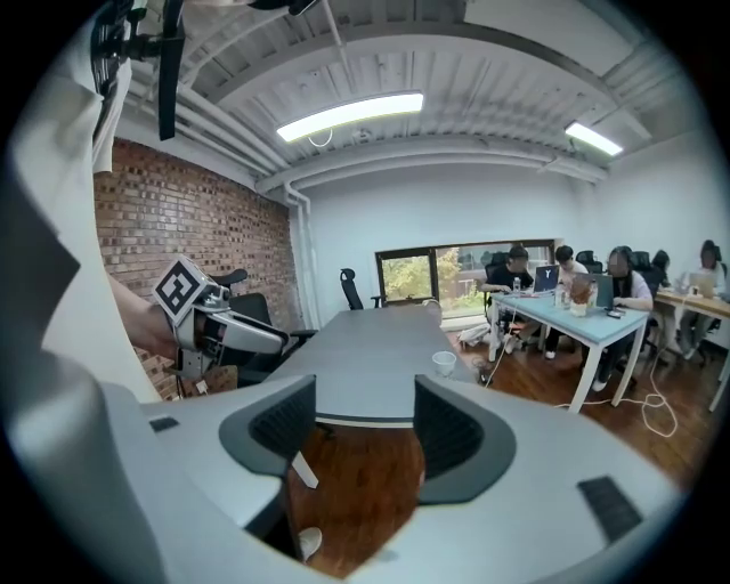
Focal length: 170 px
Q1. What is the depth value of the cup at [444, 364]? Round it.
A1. around 48 cm

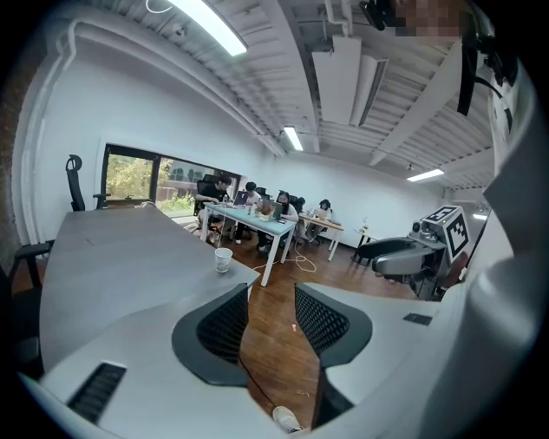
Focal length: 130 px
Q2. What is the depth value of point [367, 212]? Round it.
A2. around 390 cm

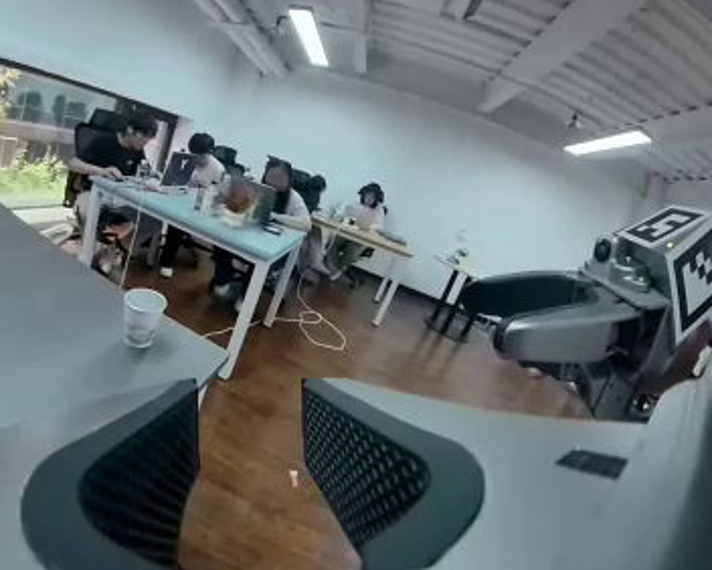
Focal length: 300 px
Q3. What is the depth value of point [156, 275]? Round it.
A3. around 205 cm

